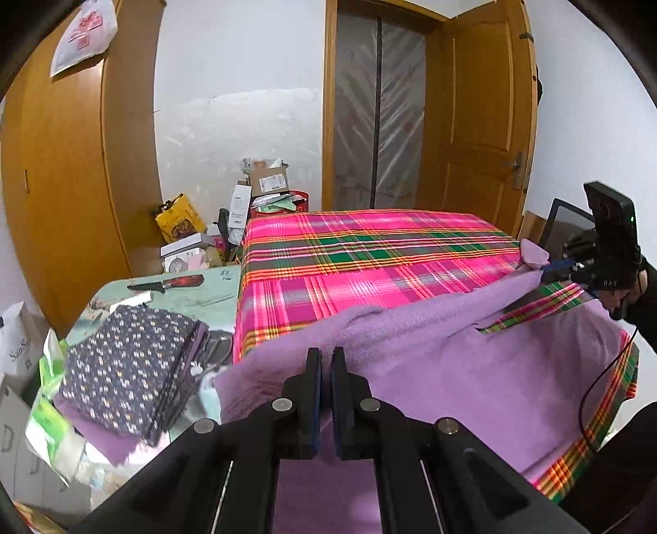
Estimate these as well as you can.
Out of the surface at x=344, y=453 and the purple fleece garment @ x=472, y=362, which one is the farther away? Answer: The purple fleece garment @ x=472, y=362.
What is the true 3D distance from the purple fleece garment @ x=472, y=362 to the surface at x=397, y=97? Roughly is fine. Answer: 74 inches.
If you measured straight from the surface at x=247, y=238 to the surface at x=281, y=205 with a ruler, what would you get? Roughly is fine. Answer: 27 inches.
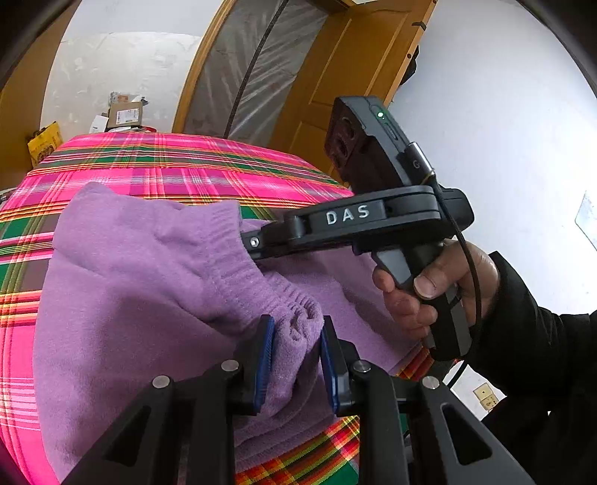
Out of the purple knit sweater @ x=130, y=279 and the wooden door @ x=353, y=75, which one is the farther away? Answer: The wooden door.
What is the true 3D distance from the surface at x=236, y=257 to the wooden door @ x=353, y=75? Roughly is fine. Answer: 52 inches.
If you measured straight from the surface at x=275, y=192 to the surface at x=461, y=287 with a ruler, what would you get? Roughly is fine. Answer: 13 inches.
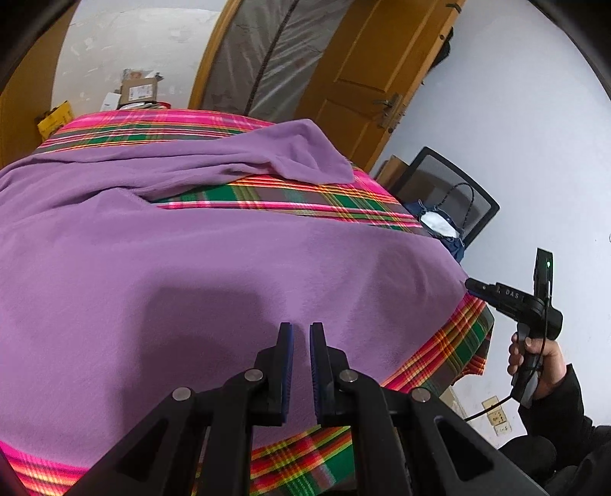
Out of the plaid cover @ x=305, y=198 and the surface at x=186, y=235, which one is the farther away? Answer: The plaid cover @ x=305, y=198.
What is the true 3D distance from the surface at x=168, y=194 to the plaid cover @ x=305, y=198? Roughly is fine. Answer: 7 inches.
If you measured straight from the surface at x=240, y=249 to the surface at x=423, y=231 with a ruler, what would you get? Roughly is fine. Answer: 15 inches.
